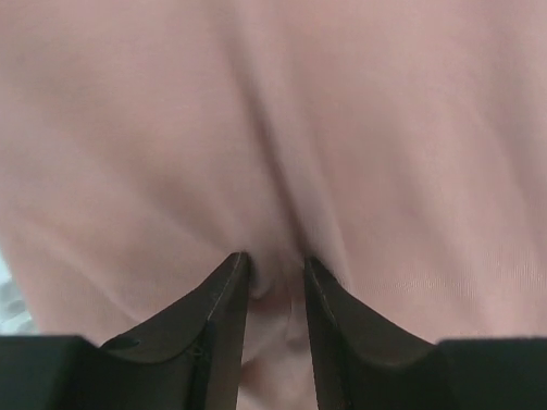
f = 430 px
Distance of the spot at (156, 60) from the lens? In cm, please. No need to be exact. Approx. 12 centimetres
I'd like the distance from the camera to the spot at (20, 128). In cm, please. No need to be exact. Approx. 12 centimetres
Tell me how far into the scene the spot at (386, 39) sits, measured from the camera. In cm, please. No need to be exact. Approx. 12 centimetres
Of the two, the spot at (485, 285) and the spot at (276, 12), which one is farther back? The spot at (485, 285)
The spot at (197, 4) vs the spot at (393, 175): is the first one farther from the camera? No
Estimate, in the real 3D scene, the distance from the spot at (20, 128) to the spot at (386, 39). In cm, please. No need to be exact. Approx. 11 centimetres
